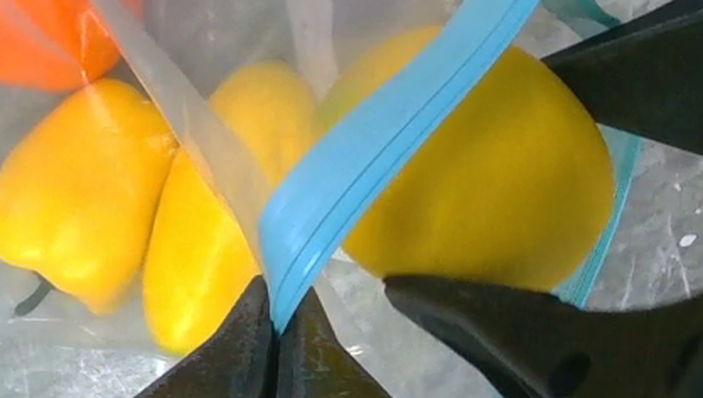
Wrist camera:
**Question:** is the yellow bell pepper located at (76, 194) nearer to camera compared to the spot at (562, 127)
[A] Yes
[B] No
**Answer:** B

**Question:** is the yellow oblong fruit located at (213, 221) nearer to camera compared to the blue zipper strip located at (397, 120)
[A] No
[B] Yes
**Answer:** A

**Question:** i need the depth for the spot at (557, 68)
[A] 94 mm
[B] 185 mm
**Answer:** B

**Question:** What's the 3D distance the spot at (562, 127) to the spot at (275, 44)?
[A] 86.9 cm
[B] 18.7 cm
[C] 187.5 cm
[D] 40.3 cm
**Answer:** B

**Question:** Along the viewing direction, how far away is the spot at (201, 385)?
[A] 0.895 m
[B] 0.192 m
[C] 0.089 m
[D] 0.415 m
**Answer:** C

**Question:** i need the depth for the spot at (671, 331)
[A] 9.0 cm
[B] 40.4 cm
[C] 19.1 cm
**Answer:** A

